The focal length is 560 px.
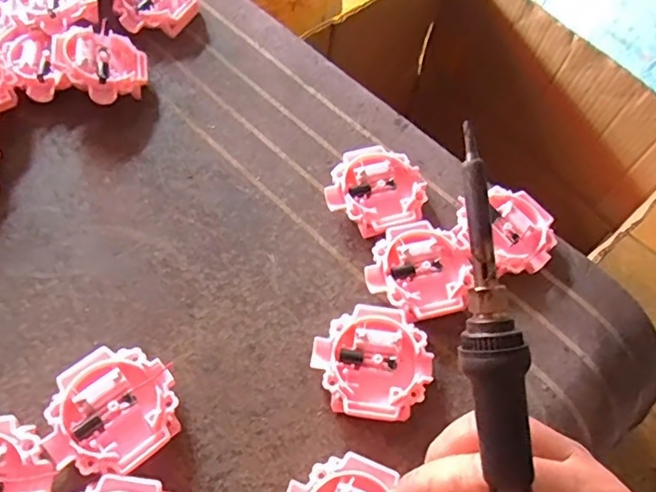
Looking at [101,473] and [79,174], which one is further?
[79,174]

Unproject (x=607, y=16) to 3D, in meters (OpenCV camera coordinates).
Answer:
(0.566, -0.464, 1.133)

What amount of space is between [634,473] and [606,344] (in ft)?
2.510

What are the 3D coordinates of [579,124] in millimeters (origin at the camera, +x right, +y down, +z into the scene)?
(323, -157, 720)

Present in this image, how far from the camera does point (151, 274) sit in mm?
288

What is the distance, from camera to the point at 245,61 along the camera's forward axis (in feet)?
1.217

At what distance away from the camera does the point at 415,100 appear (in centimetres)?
92.2

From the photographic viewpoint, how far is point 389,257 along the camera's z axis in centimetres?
28.9

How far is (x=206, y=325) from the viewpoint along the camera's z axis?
0.278m

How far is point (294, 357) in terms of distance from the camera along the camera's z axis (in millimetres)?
273

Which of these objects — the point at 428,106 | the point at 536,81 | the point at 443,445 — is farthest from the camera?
the point at 428,106

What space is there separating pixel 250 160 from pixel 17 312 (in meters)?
0.146

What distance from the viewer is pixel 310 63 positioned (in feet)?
1.225

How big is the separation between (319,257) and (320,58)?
0.495 ft

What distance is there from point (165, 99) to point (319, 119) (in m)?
0.096

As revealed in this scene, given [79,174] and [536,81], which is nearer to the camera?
[79,174]

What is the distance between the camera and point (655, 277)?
1101 millimetres

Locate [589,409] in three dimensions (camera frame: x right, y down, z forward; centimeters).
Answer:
(13.2, 8.2, 28.2)

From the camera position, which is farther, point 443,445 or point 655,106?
point 655,106

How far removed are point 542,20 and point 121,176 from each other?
580 mm

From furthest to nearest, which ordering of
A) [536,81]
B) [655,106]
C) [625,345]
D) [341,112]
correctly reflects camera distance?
[536,81], [655,106], [341,112], [625,345]

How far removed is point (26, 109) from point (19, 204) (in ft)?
0.227

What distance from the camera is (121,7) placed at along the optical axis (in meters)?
0.369
